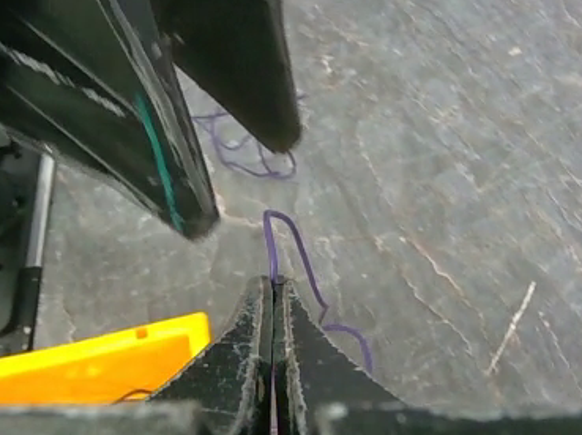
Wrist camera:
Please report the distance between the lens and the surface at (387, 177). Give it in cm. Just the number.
44.4
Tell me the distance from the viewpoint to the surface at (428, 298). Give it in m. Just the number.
0.394
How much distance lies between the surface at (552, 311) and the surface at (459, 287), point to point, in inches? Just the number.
2.2
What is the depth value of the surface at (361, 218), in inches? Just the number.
16.9
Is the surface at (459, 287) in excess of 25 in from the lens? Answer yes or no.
No.
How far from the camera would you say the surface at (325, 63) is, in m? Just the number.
0.507
